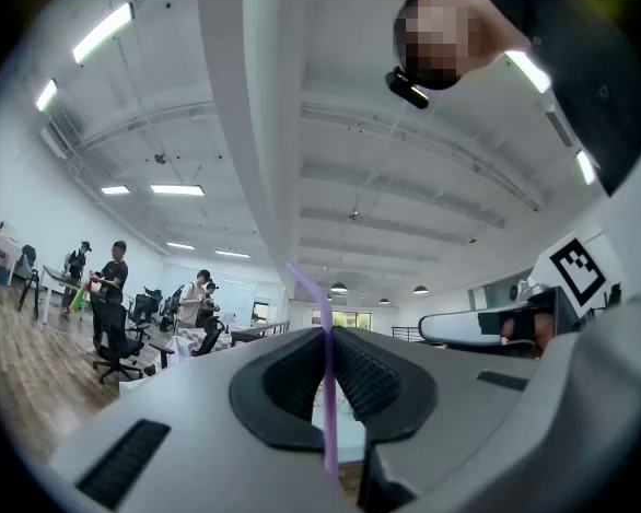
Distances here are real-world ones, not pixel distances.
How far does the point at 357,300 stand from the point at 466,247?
4.923 meters

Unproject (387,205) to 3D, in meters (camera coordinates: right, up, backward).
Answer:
(1.613, 1.240, -3.672)

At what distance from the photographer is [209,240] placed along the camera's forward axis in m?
5.868

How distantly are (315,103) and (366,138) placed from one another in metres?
0.979

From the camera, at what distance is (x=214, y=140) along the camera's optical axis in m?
2.244

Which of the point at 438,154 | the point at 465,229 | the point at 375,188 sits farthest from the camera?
the point at 465,229

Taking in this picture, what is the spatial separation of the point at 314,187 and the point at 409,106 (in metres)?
2.335

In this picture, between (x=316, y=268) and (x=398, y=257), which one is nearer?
(x=398, y=257)

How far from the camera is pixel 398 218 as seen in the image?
412.6 cm

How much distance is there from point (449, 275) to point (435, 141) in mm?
5557

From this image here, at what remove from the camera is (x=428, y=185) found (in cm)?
283.3

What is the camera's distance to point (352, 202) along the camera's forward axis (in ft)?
12.241

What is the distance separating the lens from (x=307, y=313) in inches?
260.76

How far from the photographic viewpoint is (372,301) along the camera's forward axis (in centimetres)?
716.8

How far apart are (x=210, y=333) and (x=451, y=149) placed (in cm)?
365.1

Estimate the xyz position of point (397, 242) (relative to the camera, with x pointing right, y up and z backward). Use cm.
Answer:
(259.5, 47.5, -520.2)

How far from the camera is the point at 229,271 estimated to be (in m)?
5.870

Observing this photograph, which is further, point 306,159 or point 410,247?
point 410,247

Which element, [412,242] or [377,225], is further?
[412,242]

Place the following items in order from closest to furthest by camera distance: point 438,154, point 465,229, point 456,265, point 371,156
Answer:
point 438,154 < point 371,156 < point 465,229 < point 456,265

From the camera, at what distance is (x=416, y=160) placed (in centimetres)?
235.2

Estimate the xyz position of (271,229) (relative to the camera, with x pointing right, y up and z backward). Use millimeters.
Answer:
(-594, 331, -1955)

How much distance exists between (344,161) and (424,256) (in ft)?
17.388
